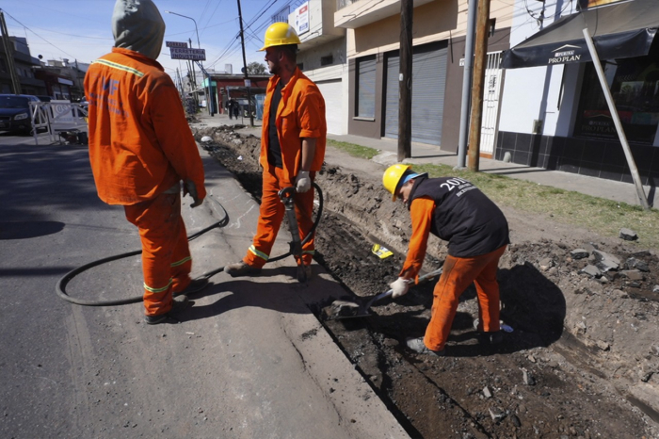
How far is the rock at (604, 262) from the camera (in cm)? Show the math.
Endpoints: (592, 253), (620, 263)
True size ≈ 28.6 cm
Apparent size = sqrt((620 - 592)^2 + (263 - 253)^2) = 30 px
Focal length ≈ 380 px
Distance = focal length * true size / apparent size = 380 * 28.6 / 30 = 362.3 cm
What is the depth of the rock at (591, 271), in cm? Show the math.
Endpoints: (583, 267), (601, 275)
True size ≈ 18.3 cm
Apparent size = sqrt((601 - 583)^2 + (275 - 267)^2) = 20 px
Distance = focal length * true size / apparent size = 380 * 18.3 / 20 = 347.7 cm
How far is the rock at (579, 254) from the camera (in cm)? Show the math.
Endpoints: (569, 253), (589, 253)
True size ≈ 19.4 cm
Apparent size = 589 - 569 = 20 px
Distance = focal length * true size / apparent size = 380 * 19.4 / 20 = 368.6 cm
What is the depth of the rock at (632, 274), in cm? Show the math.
Endpoints: (619, 273), (643, 273)
True size ≈ 21.8 cm
Apparent size = 643 - 619 = 24 px
Distance = focal length * true size / apparent size = 380 * 21.8 / 24 = 345.2 cm
